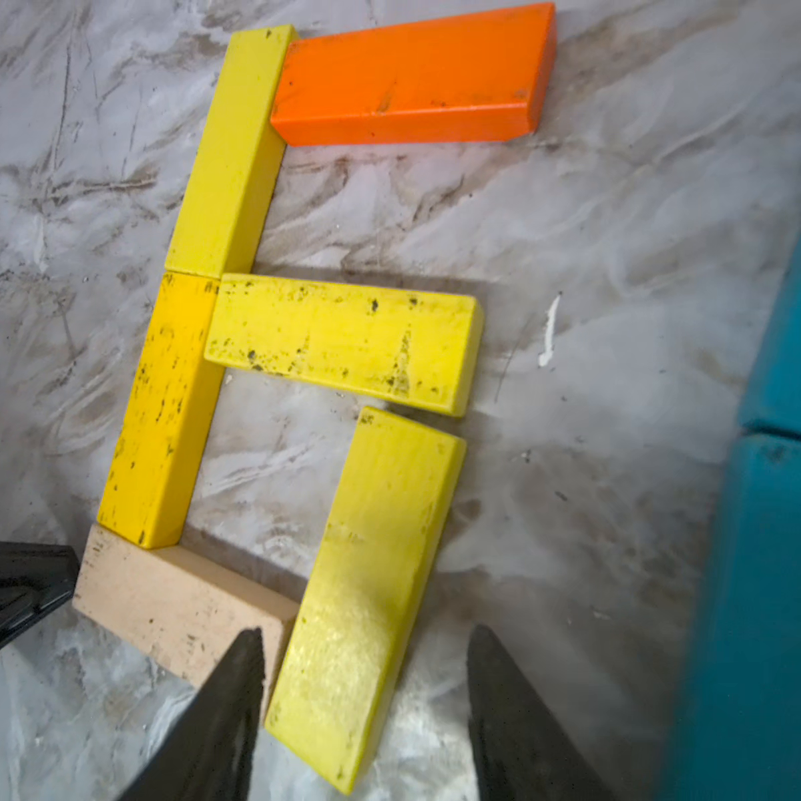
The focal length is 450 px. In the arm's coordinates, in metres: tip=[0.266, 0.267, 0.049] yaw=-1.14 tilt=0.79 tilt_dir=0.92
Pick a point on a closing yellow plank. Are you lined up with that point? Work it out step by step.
Closing yellow plank: pixel (372, 576)
Going straight down, the gripper lands at: (404, 629)
Offset right in the image ~ -0.009 m
Offset up in the image ~ 0.012 m
Image right, in the arm's axes = (cos(yaw), sin(yaw)) = (cos(-1.14), sin(-1.14)) = (0.418, -0.909)
Image up, in the arm's axes = (-sin(yaw), cos(yaw)) = (0.909, 0.418)
Move = offset right * image right + offset up * image up = -0.009 * (0.418, -0.909) + 0.012 * (0.909, 0.418) = (0.007, 0.013) m
Target = tip + move = (0.266, 0.267) + (0.007, 0.013) = (0.273, 0.280) m
Distance to move = sqrt(0.007**2 + 0.013**2) = 0.015 m
Lined up (within 0.02 m)? 0.015 < 0.02, so yes
